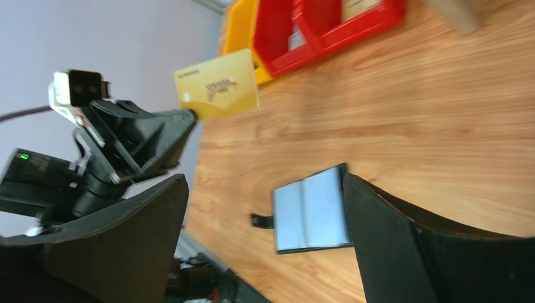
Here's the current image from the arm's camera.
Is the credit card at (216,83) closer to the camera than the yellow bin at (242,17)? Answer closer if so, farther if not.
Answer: closer
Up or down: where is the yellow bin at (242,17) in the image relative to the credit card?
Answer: up
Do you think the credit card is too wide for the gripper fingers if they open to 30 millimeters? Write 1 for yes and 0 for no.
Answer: 1
